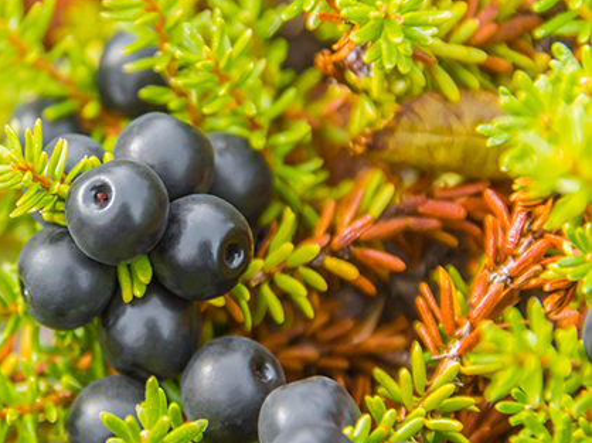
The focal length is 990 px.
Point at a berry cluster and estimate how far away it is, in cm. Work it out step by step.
Pixel: (138, 221)
Opposite edges: (126, 371), (140, 51)
Apparent size = √((140 - 126)² + (371 - 51)²) = 320 px
True size ≈ 2.6 cm
Depth = focal length · true size / apparent size = 990 · 2.6 / 320 = 8.0 cm
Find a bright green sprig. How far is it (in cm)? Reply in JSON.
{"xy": [217, 67], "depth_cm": 8.6}
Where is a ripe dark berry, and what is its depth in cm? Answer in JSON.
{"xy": [203, 248], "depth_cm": 7.6}
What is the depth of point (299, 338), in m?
0.090
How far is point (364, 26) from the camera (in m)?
0.080
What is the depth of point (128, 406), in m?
0.080
